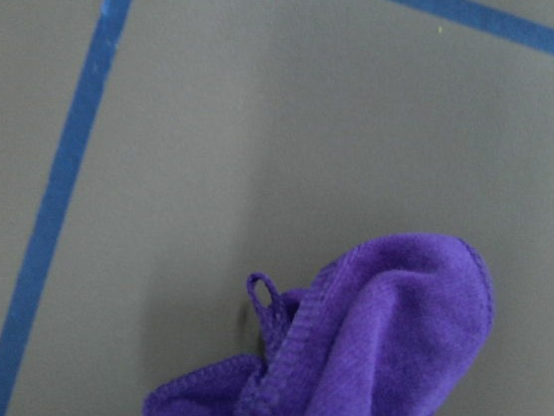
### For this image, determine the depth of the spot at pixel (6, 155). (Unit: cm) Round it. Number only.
20

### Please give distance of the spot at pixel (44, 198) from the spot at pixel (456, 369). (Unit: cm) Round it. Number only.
18

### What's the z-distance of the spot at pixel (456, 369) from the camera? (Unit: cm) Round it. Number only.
15

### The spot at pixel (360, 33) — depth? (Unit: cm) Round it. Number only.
22

